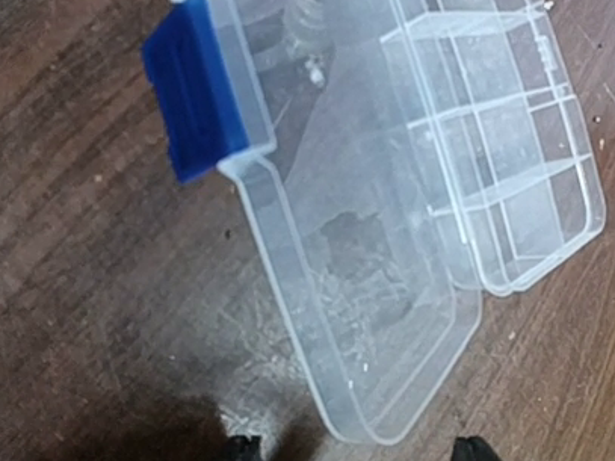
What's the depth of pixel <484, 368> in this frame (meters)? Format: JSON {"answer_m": 0.144}
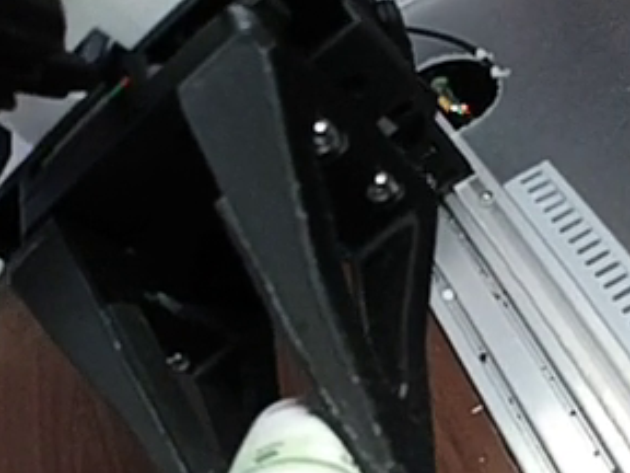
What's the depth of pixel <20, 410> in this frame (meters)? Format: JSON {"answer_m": 0.586}
